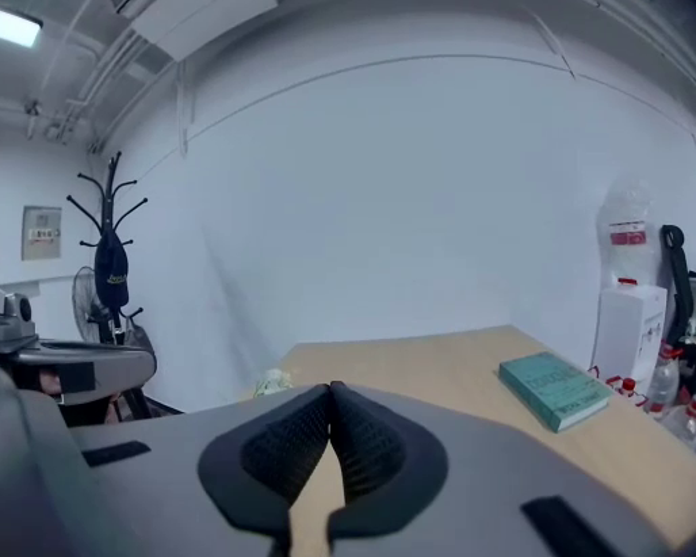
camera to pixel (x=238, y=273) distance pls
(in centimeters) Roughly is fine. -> ~110 centimetres
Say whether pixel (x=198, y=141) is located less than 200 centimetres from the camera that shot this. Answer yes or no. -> Yes
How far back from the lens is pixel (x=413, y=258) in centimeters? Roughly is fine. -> ~92 centimetres
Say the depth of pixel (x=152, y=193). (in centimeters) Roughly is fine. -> ~121 centimetres
